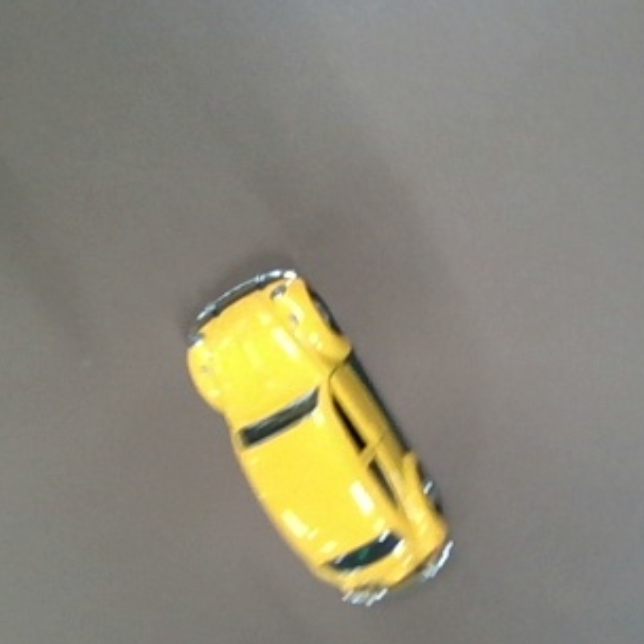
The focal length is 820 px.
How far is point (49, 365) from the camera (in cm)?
28.3
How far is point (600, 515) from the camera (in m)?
0.269
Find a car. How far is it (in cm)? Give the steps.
Pixel: (316, 439)
Endpoints: (229, 293), (400, 586)
Apparent size = √((400 - 229)² + (586 - 293)²) = 339 px
Physical size ≈ 10.8 cm
Depth = focal length × physical size / apparent size = 820 × 10.8 / 339 = 26.1 cm
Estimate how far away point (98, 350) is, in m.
0.279
